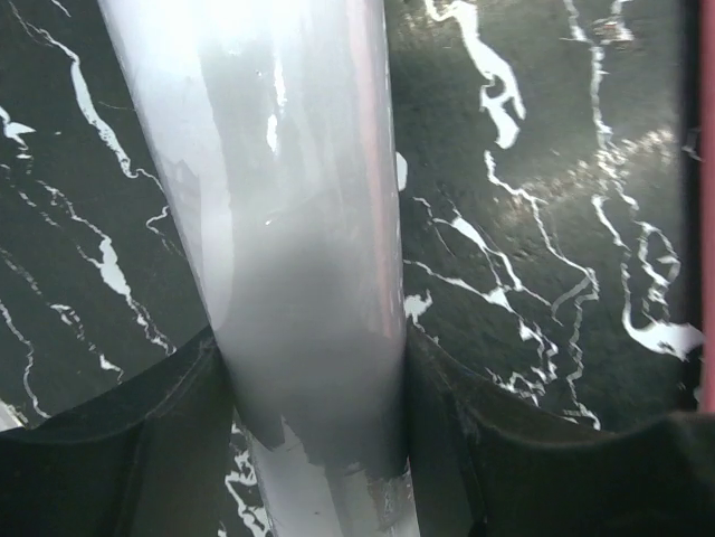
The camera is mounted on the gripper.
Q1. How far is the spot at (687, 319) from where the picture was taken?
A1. roughly 20 cm

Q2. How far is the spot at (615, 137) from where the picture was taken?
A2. roughly 18 cm

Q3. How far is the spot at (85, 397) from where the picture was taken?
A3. roughly 24 cm

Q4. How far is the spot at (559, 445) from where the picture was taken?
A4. roughly 5 cm

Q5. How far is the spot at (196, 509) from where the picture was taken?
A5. roughly 10 cm

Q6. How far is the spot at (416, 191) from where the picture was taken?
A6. roughly 19 cm

